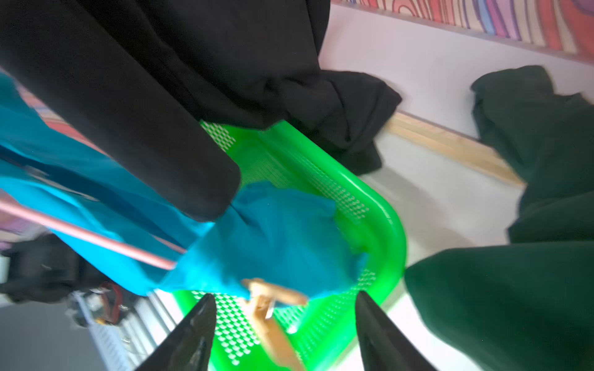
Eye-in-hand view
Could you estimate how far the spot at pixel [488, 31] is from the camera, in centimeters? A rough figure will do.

39

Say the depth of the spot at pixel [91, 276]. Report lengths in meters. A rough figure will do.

0.38

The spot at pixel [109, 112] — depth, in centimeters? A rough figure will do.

11

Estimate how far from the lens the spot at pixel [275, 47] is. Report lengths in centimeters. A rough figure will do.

23

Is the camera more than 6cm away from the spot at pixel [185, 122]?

Yes

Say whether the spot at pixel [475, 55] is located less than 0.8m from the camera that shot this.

Yes

